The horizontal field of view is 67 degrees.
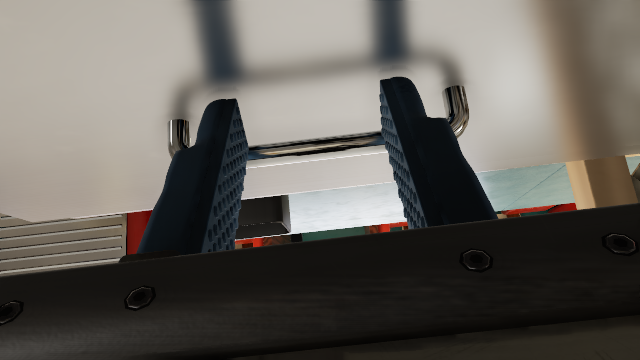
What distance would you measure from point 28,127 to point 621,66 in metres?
0.207

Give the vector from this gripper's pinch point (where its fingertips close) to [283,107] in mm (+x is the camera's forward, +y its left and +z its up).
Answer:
(11, 10, 4)

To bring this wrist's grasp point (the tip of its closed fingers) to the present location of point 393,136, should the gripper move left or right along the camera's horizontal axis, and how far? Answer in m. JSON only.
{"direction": "right", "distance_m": 0.023}

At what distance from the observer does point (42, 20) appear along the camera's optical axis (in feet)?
0.374

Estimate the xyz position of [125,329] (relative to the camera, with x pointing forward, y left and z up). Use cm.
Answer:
(6.9, 2.8, -2.1)

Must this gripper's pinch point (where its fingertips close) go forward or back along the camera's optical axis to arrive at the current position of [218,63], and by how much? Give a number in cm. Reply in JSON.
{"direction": "back", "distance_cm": 2.2}

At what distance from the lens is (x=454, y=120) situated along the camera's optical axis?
0.167 meters

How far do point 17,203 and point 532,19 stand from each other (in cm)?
25.5

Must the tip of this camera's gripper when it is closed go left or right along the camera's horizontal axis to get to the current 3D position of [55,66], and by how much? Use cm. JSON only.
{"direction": "left", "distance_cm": 7.0}

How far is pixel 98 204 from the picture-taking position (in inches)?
10.73

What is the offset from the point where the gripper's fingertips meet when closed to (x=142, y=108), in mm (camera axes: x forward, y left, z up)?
(1, 57, 2)

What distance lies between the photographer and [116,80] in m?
0.144

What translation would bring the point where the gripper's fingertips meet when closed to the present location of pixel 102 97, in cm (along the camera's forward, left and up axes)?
(-0.9, 6.6, 0.4)

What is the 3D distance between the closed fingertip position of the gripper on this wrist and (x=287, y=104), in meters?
0.013

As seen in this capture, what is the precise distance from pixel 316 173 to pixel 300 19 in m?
0.138

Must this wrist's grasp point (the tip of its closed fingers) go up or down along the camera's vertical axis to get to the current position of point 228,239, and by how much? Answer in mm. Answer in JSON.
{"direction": "down", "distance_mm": 37}

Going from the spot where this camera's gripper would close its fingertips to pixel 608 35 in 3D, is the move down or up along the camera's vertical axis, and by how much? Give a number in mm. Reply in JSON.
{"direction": "up", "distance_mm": 22}

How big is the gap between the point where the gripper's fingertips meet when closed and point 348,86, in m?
0.016

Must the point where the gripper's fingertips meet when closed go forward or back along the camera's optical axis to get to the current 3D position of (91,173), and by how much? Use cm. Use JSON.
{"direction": "forward", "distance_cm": 5.9}

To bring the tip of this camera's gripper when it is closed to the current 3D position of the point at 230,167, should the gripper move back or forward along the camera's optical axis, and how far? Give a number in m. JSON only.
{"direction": "back", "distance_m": 0.029}
